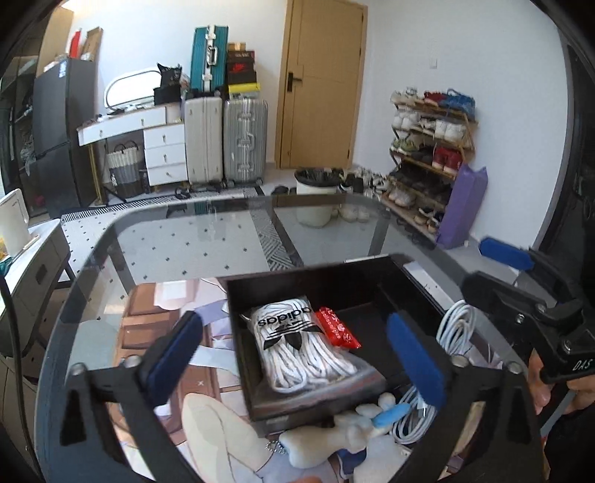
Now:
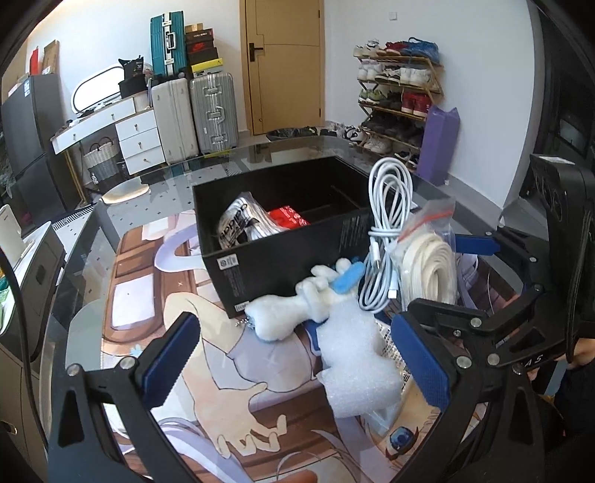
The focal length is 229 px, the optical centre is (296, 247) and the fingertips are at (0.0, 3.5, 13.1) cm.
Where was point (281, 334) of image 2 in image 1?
[314, 464]
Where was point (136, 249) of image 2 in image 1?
[147, 317]
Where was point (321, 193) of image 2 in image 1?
[365, 291]
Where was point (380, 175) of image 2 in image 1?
[452, 322]
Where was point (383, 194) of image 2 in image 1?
[450, 337]
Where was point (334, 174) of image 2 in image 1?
[384, 275]
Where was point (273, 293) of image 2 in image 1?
[312, 423]
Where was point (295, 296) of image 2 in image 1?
[333, 428]
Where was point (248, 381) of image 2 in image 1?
out of view
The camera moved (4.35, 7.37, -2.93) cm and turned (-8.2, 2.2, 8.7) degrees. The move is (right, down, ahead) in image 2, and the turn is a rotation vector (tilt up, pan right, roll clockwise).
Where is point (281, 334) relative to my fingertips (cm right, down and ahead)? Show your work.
Same point in image 1: (314, 464)
Lens distortion: too large to triangulate
Estimated depth ≈ 16.1 cm
Right of the camera ≈ -1.1 cm
Down from the camera ≈ 6.5 cm
From the fingertips = (right, down, depth) - fingertips = (-1.1, 6.5, 16.1) - (0.0, 3.5, 13.1) = (-1.1, 3.0, 3.0) cm
Would the fingertips close on that exact spot? no
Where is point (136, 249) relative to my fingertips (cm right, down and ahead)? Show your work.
Same point in image 1: (147, 317)
Lens distortion: too large to triangulate
Estimated depth ≈ 25.2 cm
Right of the camera ≈ -21.4 cm
Down from the camera ≈ 0.4 cm
From the fingertips = (right, down, depth) - fingertips = (-21.4, 0.4, 25.2) - (0.0, 3.5, 13.1) = (-21.4, -3.1, 12.1) cm
Would the fingertips close on that exact spot? no
